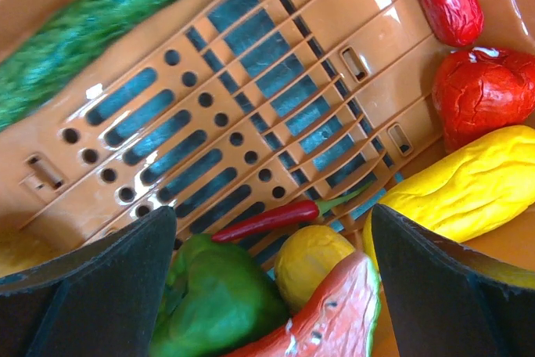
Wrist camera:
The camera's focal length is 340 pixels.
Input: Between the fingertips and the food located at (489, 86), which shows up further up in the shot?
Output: the food located at (489, 86)
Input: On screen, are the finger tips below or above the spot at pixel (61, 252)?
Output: above
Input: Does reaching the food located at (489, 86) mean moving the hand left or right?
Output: right
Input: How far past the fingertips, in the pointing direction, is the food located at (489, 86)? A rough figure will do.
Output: 0.08 m
